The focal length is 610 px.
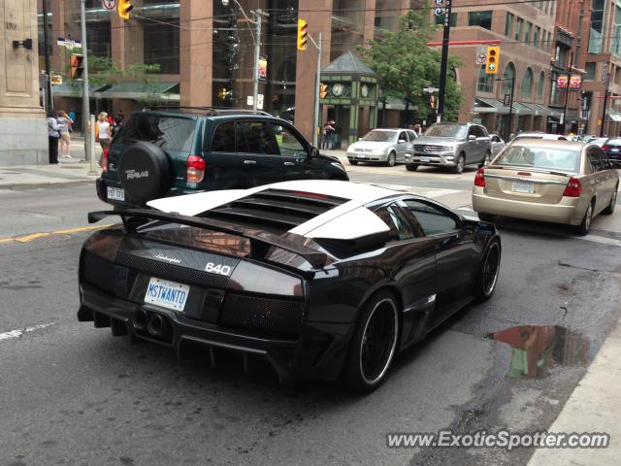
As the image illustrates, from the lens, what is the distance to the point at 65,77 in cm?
4722

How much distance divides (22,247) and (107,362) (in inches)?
169

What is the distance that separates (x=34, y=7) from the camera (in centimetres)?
1953

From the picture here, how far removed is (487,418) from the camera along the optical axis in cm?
390

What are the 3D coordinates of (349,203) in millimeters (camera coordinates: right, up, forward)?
(293, 221, 4555)

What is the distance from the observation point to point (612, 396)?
4223 mm

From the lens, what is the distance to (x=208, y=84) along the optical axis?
46750 millimetres

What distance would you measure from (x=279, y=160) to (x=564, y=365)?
574cm

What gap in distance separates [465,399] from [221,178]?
207 inches

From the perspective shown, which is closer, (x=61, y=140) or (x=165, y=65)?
(x=61, y=140)

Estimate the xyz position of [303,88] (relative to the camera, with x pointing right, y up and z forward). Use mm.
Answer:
(-544, 10765, 45562)

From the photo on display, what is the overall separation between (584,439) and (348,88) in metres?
33.9

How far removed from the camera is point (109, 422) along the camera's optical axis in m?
3.57

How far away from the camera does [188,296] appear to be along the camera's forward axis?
374 cm

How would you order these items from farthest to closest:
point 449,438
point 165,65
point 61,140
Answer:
1. point 165,65
2. point 61,140
3. point 449,438

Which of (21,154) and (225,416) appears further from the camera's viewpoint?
(21,154)

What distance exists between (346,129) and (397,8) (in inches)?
740

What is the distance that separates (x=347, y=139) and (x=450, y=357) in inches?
1355

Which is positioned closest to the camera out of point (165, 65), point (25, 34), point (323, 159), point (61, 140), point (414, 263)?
point (414, 263)

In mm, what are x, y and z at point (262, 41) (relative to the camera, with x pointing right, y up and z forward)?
(-4026, 16065, 51125)

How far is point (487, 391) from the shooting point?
431 centimetres

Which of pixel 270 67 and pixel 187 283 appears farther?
pixel 270 67

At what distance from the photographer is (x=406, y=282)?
14.5 feet
